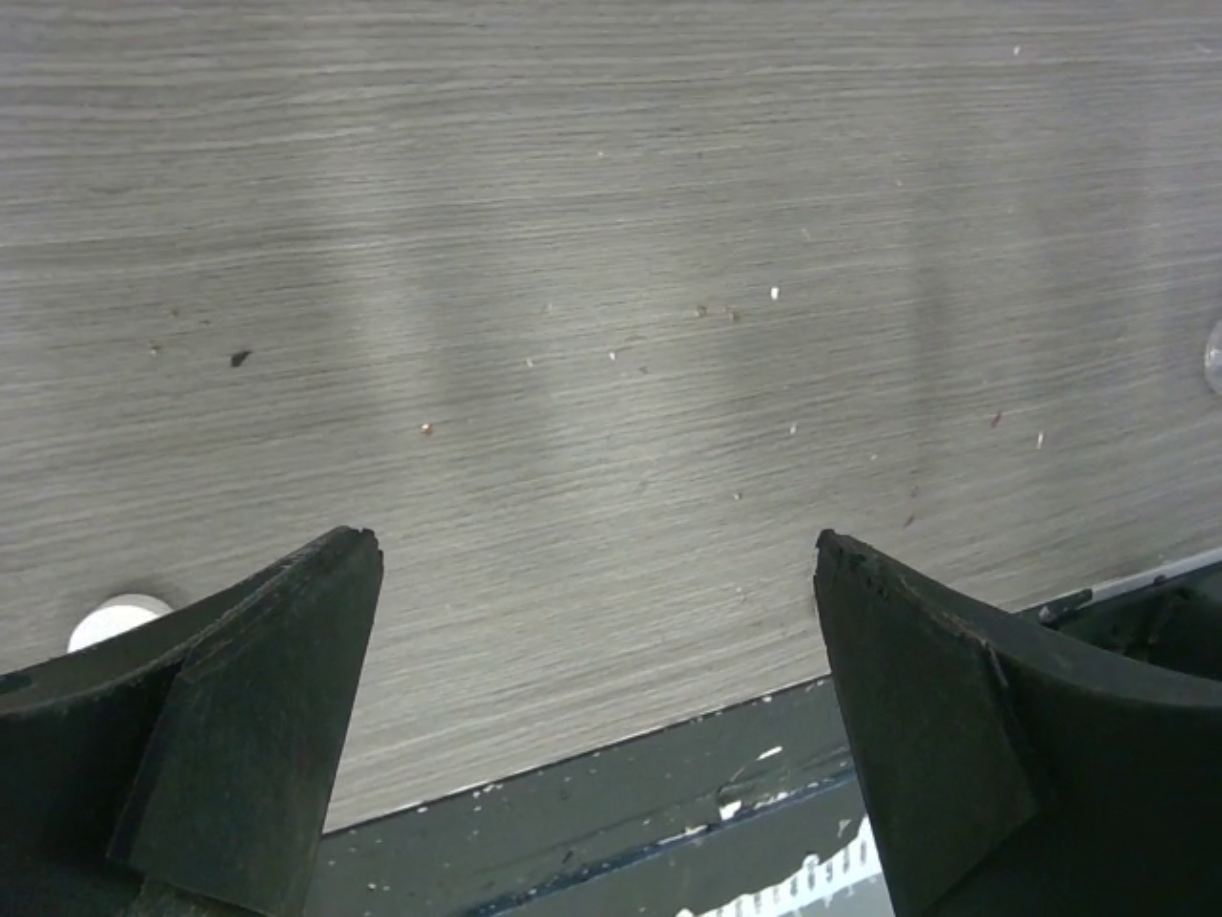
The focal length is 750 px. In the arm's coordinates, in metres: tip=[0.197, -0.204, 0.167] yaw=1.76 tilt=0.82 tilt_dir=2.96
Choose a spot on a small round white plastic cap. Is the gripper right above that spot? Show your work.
Small round white plastic cap: pixel (121, 612)
Where the gripper would land: (455, 461)
Gap right in the picture ≈ -0.113 m
Gap up in the picture ≈ -0.043 m
Picture right, in the arm's axes = (cos(yaw), sin(yaw)) = (cos(1.76), sin(1.76)) = (-0.188, 0.982)
Picture up, in the arm's axes = (-sin(yaw), cos(yaw)) = (-0.982, -0.188)
Move = gap right * picture right + gap up * picture up = -0.113 * (-0.188, 0.982) + (-0.043) * (-0.982, -0.188) = (0.063, -0.103) m
New position = tip + move = (0.197, -0.204) + (0.063, -0.103) = (0.260, -0.307) m
Distance to move = sqrt(0.063^2 + (-0.103)^2) = 0.121 m
Lined up (within 0.02 m)? 0.121 >= 0.02, so no
